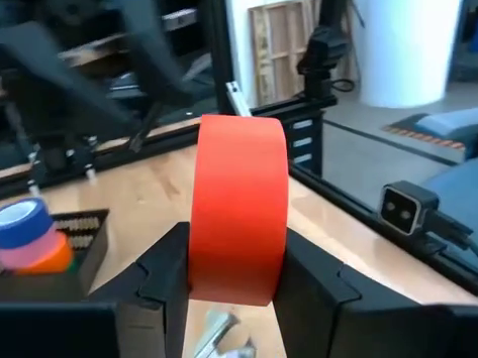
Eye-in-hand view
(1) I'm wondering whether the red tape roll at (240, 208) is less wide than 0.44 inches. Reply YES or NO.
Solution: NO.
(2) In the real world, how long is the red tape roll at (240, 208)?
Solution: About 2.4 inches.
